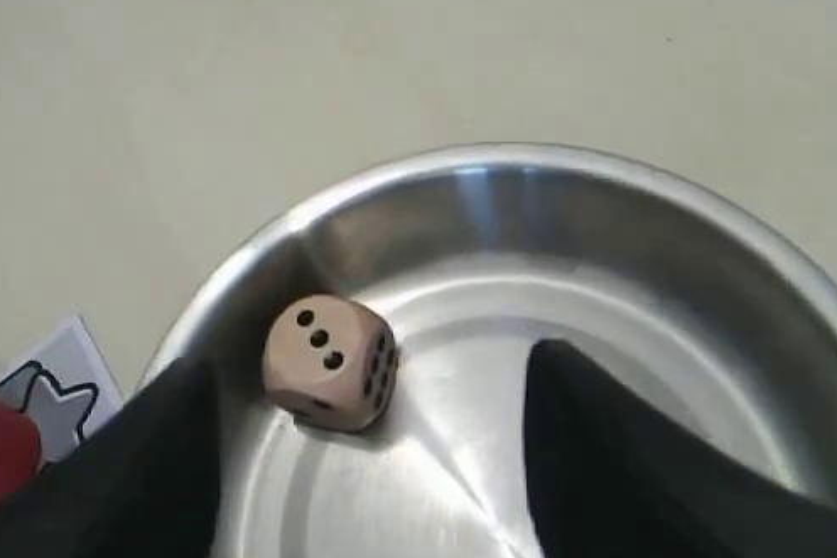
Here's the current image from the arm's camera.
i wonder if the die located at 329,349 is wider than 8 centimeters
Reply YES or NO. NO
Estimate the real-world distance between the die located at 329,349 and the steel bowl located at 385,535. About 5 centimeters.
What distance is the die located at 329,349 from the camera at? Roughly 22 centimeters.
